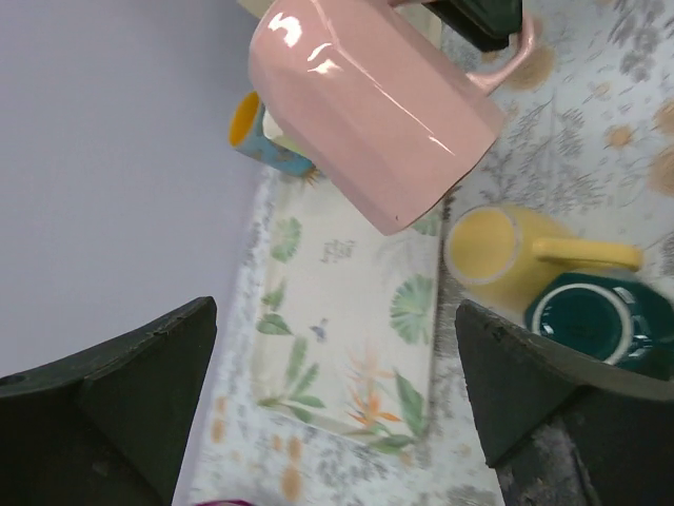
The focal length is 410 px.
Query: Which way is the teal mug at (590, 317), left or right of the gripper jaws?
Result: right
Query: Along the line the hand is pointing, how far ahead of the fingertips does the teal mug at (590, 317) lie? Roughly is fine.
Result: 3 cm
Query: Is the yellow mug at (495, 248) still farther away than 4 cm along the line the tool tip is pointing? Return a boolean.
Result: true
Query: Work out how far left or right the yellow mug at (495, 248) is from the claw. Roughly is fine.
Result: 10 cm right
